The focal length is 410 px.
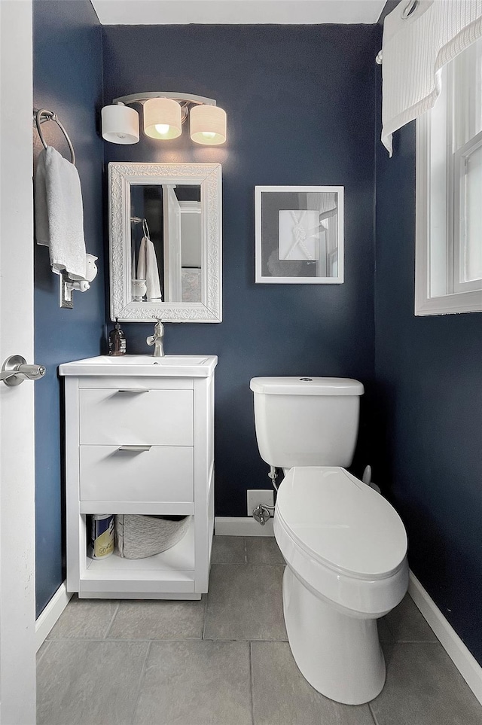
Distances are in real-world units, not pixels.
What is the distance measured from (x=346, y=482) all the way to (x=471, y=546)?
381 millimetres

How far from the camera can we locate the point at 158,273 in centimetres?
190

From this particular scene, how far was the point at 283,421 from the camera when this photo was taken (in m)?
1.64

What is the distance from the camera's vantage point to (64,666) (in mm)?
1186

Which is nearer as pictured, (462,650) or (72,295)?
(462,650)

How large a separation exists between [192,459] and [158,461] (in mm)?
118

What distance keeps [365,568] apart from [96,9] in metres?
2.33

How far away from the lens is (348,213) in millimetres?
1902

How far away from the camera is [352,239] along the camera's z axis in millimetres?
1913

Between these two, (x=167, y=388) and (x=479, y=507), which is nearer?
(x=479, y=507)

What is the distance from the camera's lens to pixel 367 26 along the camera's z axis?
186cm

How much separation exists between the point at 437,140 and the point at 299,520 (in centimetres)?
127

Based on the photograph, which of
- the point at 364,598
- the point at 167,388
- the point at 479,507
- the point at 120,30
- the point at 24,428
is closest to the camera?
the point at 24,428

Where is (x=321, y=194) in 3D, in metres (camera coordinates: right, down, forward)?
(0.36, -0.76, 1.87)

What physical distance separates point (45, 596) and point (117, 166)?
1.73m

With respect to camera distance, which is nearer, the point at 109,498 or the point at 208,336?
the point at 109,498

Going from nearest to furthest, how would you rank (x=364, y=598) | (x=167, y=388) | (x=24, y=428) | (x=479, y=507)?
(x=24, y=428) < (x=364, y=598) < (x=479, y=507) < (x=167, y=388)

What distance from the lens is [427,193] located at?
1361 millimetres

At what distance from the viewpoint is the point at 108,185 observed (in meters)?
1.88

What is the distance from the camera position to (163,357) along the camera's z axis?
5.98 ft

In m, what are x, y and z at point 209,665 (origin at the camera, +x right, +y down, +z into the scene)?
(-0.09, 0.88, 1.19)

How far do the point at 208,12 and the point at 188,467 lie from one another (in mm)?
1928

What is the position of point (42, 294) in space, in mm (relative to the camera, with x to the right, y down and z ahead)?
(-638, -218, 1326)
